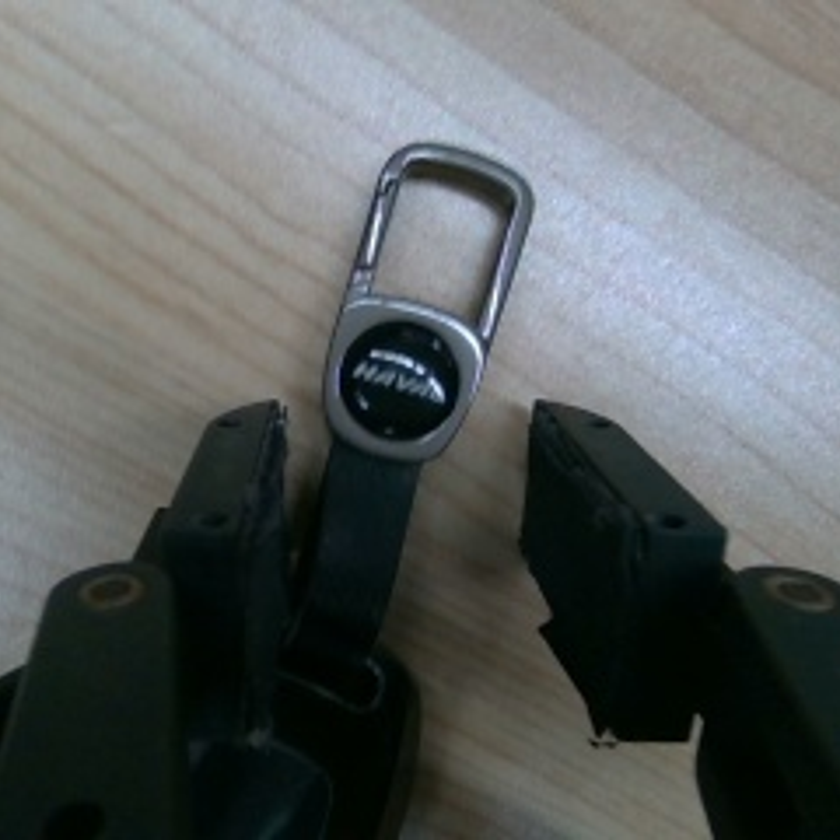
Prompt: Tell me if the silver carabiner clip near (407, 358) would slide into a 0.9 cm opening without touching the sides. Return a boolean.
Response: False

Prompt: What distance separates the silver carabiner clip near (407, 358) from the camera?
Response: 4.0 in.

